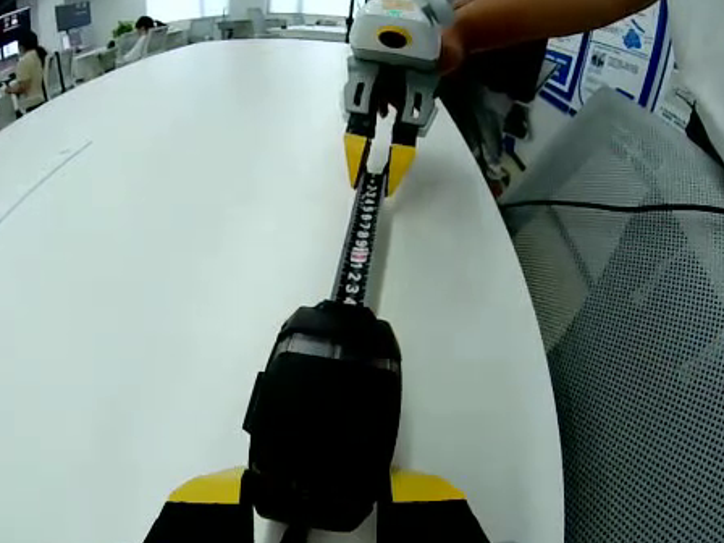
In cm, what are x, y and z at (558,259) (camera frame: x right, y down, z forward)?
(19.1, -1.5, 29.4)

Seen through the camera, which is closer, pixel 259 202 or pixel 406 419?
pixel 406 419

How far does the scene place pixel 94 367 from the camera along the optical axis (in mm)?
158

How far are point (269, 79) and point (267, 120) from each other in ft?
0.960

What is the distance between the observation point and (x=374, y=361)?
9.7cm

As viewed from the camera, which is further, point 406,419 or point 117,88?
point 117,88

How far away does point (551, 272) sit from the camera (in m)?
0.295

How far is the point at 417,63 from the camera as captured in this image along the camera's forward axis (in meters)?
0.272

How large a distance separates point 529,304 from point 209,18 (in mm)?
4846

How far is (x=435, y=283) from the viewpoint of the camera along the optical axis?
0.842 ft

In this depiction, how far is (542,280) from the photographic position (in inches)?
11.85

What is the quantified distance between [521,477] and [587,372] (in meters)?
0.103

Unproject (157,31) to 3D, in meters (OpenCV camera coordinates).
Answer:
(-2.062, -2.647, 2.488)

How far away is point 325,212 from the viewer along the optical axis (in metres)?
0.301

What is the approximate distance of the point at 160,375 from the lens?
0.167m

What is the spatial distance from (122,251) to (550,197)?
0.420 metres

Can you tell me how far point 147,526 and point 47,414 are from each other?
0.321ft

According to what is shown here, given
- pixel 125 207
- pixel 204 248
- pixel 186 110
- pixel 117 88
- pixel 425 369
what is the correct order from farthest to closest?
pixel 117 88 > pixel 186 110 > pixel 125 207 > pixel 204 248 > pixel 425 369

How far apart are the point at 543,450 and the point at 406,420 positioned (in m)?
0.094

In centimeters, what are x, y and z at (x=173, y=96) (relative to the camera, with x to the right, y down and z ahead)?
(-36.8, -36.7, 55.2)

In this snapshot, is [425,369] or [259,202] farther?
[259,202]

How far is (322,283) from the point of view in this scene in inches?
9.40

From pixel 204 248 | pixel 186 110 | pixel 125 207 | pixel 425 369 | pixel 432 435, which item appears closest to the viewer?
pixel 432 435
